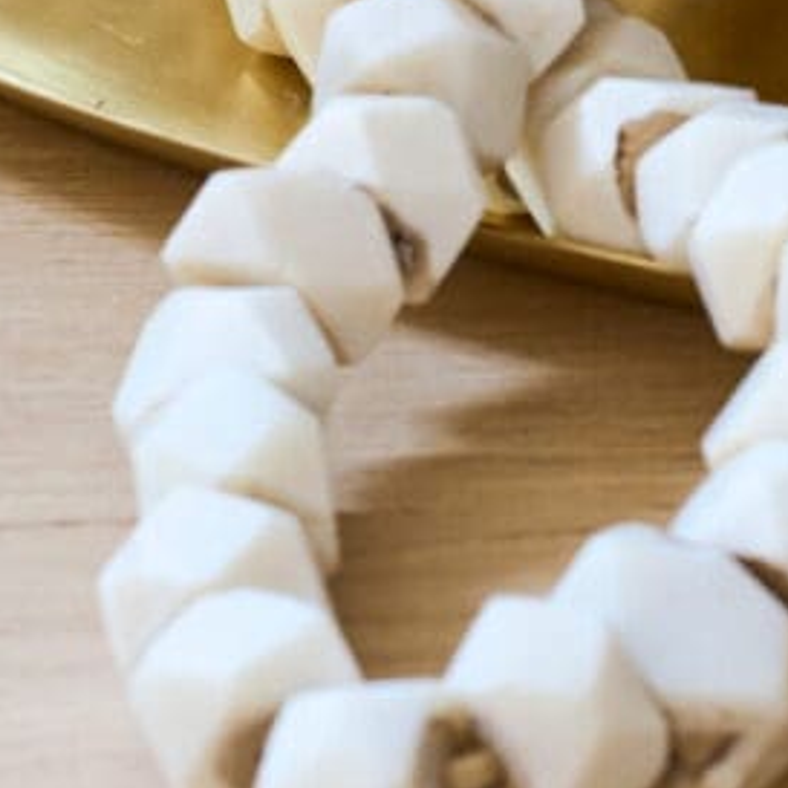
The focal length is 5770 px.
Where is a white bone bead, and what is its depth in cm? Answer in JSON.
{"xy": [702, 659], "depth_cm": 67.4}
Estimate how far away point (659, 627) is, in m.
0.675
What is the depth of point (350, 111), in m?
0.735
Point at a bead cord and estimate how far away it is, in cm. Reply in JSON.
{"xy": [587, 151], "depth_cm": 75.1}
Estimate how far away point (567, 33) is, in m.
0.761
